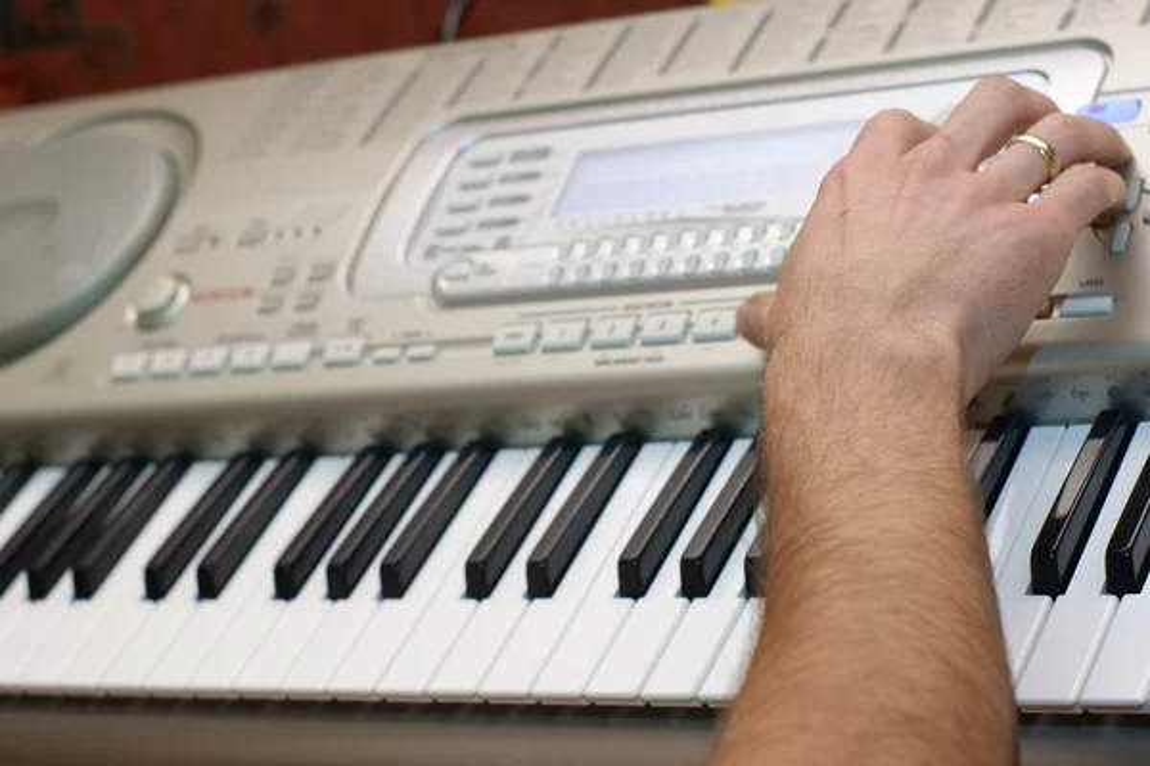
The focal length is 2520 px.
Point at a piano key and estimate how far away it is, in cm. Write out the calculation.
Pixel: (656, 608)
Endpoints: (608, 699), (740, 439)
Span in the image = sqrt((740 - 608)**2 + (699 - 439)**2) = 292 px
Actual span ~ 12.4 cm
Depth = focal length * actual span / span in the image = 2520 * 12.4 / 292 = 107.0 cm
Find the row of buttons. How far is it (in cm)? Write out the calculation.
Pixel: (257, 357)
Endpoints: (112, 368), (437, 349)
Span in the image = sqrt((437 - 112)**2 + (368 - 349)**2) = 326 px
Actual span ~ 17.0 cm
Depth = focal length * actual span / span in the image = 2520 * 17.0 / 326 = 131.4 cm
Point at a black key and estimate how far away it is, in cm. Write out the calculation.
Pixel: (1080, 504)
Endpoints: (1037, 594), (1120, 410)
Span in the image = sqrt((1120 - 1037)**2 + (594 - 410)**2) = 202 px
Actual span ~ 8.3 cm
Depth = focal length * actual span / span in the image = 2520 * 8.3 / 202 = 103.5 cm
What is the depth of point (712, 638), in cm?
105.8
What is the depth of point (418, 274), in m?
1.292
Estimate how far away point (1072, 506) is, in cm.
104.1
